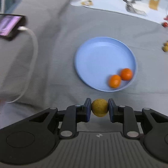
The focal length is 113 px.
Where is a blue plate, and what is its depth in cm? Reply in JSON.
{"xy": [88, 57], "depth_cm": 36.3}
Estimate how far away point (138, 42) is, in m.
0.430
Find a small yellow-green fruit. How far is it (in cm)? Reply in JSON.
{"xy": [99, 107], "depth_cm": 13.4}
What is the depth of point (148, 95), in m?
0.338
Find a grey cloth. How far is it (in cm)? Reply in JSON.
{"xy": [149, 57], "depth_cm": 40.5}
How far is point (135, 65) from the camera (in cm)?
35.6
